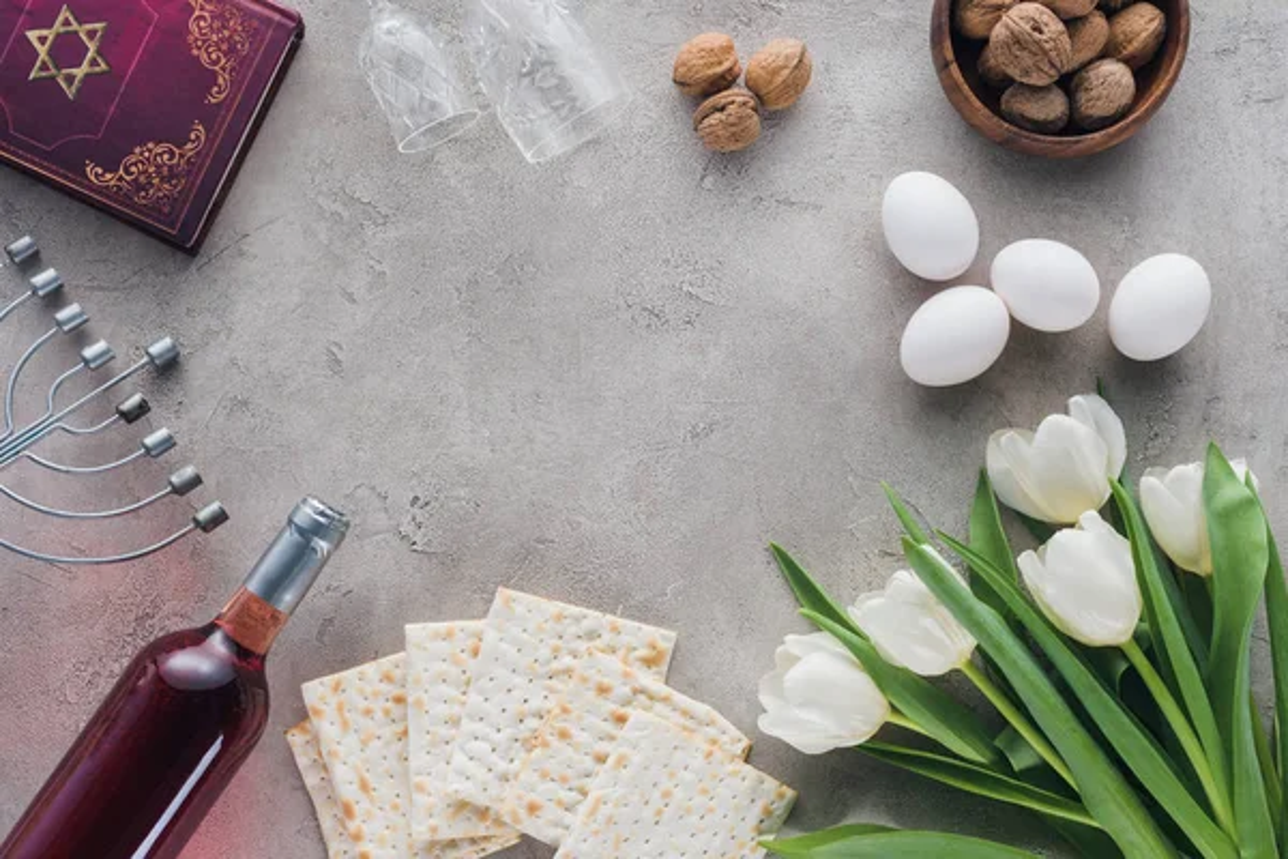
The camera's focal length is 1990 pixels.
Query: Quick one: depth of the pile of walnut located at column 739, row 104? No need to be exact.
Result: Depth: 1.03 m.
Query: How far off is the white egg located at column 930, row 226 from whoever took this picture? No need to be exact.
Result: It's roughly 1.00 m from the lens.
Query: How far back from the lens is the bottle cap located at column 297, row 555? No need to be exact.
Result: Roughly 0.93 m from the viewpoint.
